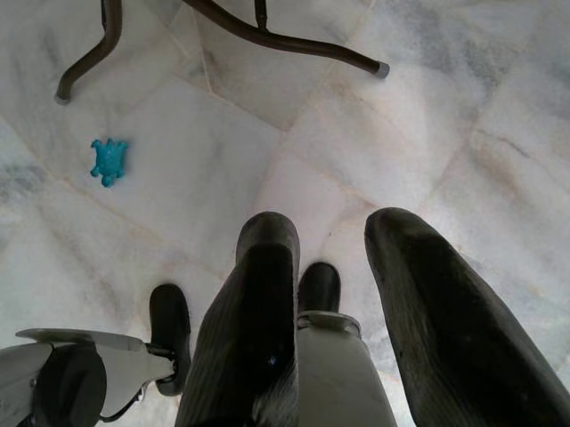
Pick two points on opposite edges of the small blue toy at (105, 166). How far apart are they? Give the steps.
Physical size ≈ 8.6 cm
Endpoints: (103, 184), (110, 139)
Size in pixels = √((110 - 103)² + (184 - 139)²) = 46 px
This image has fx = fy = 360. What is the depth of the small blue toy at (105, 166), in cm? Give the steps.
Distance = focal length × physical size / size in pixels = 360 × 8.6 / 46 = 67.3 cm
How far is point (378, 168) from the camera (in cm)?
64.2
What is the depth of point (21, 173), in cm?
70.9
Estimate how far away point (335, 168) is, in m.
0.648
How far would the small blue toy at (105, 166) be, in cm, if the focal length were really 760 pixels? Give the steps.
Distance = focal length × physical size / size in pixels = 760 × 8.6 / 46 = 142.1 cm
